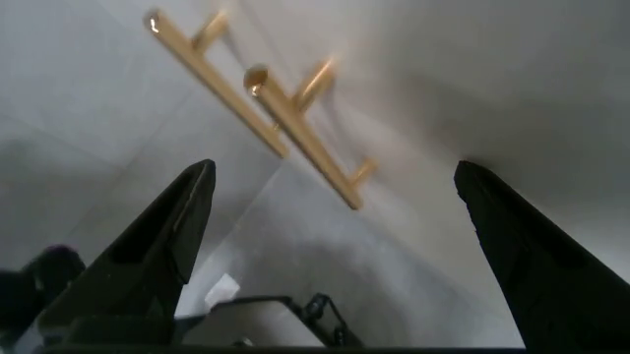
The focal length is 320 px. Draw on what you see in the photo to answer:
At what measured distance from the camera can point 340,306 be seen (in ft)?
2.610

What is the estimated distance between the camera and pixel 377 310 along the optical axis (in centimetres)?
76.1

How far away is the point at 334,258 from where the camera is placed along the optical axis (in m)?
0.839

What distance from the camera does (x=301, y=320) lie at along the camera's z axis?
24.62 inches

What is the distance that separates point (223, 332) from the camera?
0.685m

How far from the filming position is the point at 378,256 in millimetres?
803

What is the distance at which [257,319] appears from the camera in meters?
0.662

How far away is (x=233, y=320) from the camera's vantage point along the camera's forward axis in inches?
26.68

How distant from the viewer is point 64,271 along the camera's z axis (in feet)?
1.899
